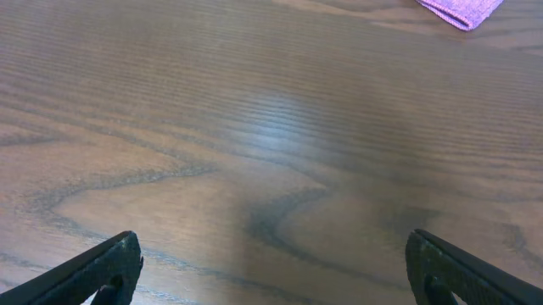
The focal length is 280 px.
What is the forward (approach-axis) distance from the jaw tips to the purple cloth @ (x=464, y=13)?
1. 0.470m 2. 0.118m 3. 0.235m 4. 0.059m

3

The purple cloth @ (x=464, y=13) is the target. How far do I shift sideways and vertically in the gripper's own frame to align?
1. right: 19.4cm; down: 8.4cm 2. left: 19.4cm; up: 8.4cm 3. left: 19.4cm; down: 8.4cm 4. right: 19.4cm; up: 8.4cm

4

